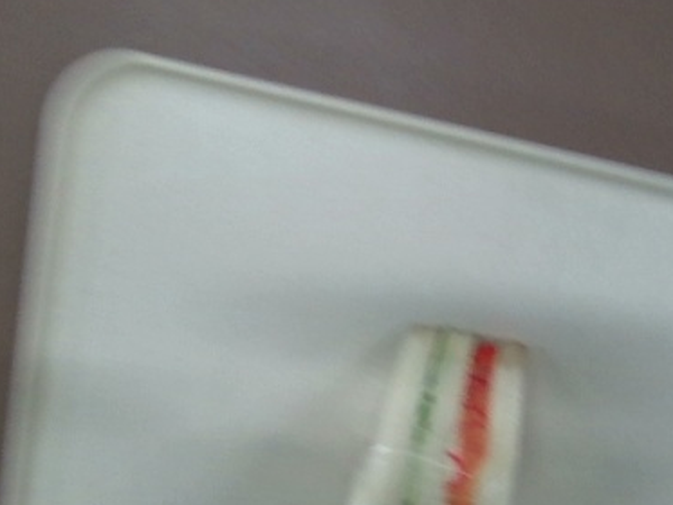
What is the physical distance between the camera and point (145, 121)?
0.292 metres

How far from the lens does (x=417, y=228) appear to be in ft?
0.923

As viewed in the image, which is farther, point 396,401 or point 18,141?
point 18,141

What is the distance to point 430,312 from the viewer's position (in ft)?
0.934

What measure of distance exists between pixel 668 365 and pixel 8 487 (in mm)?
298

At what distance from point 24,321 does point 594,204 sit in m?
0.246

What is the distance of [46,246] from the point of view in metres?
0.304

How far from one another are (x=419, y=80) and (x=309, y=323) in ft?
0.350

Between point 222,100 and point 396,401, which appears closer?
point 396,401

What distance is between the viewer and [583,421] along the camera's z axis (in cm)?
28.2

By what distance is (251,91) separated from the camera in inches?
11.23

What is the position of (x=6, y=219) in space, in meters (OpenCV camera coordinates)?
(-0.141, -0.014, 0.309)

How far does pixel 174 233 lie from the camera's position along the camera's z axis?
29.6 centimetres

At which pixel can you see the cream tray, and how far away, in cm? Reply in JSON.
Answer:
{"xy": [201, 293], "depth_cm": 29.8}

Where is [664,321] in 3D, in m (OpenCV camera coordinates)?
(0.132, 0.028, 0.273)

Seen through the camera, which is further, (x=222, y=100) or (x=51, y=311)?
(x=51, y=311)

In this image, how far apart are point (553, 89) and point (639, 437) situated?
5.73 inches

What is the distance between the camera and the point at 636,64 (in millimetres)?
265
